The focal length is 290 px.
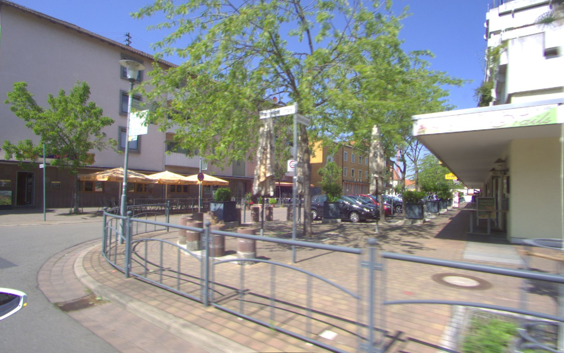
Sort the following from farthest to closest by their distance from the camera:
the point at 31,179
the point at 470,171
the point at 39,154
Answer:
the point at 31,179, the point at 470,171, the point at 39,154

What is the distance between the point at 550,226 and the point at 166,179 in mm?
18096

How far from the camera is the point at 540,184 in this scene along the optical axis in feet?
24.0

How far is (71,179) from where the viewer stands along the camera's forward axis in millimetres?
20507

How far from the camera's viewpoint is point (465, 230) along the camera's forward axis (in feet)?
35.0

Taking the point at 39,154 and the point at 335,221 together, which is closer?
the point at 335,221

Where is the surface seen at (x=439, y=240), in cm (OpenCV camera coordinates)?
(437, 157, 802)

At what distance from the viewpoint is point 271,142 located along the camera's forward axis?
7726mm

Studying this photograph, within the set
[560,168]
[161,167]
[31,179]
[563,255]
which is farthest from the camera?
[161,167]

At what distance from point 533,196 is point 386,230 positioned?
4.23 metres

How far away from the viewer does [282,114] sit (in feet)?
18.5

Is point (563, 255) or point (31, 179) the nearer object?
point (563, 255)

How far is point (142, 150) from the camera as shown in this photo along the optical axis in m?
24.4

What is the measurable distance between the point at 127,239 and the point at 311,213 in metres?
5.41

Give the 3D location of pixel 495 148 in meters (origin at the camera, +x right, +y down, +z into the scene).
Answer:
(6.61, -1.00, 8.92)

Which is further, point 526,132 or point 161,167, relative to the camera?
point 161,167

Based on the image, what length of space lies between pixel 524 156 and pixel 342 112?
497 cm

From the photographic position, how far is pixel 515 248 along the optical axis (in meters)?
7.11

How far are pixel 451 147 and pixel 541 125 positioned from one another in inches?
126

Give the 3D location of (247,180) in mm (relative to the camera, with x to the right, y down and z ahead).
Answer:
(-4099, -144, 34058)

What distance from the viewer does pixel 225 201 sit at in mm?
10236

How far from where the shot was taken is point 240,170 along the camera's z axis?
1323 inches

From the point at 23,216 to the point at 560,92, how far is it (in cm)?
2169
